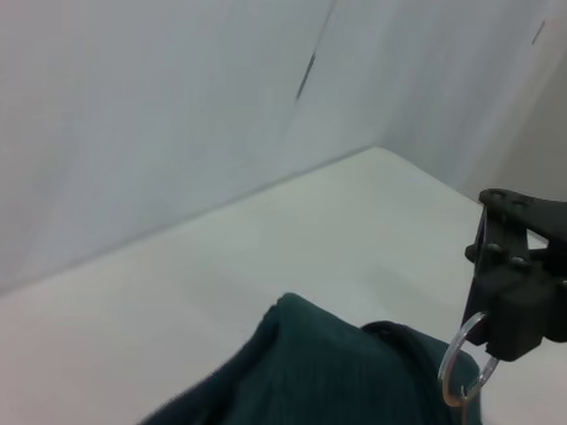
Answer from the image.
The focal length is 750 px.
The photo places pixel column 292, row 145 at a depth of 0.74 meters.
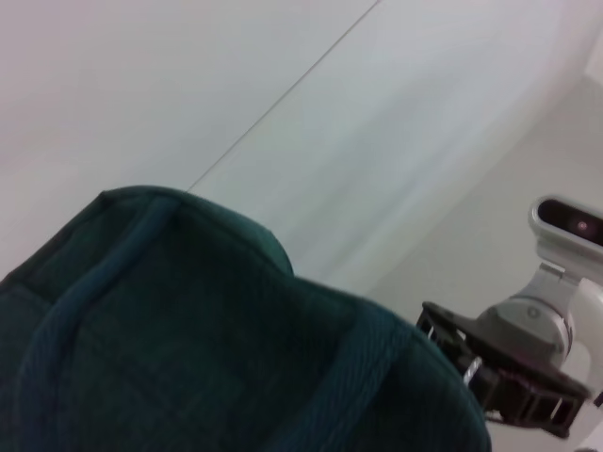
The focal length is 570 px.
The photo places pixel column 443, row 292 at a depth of 1.66 meters.
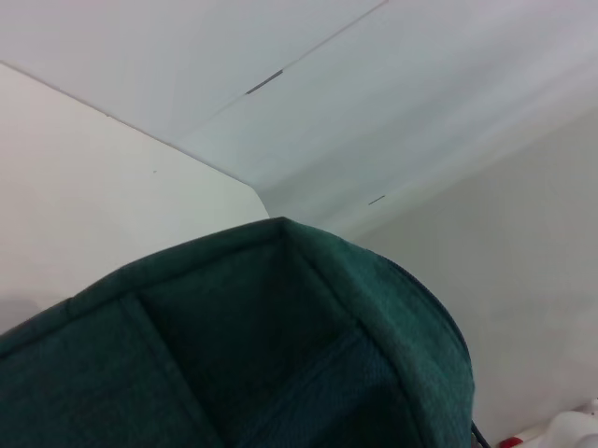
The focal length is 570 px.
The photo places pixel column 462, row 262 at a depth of 1.59 meters.
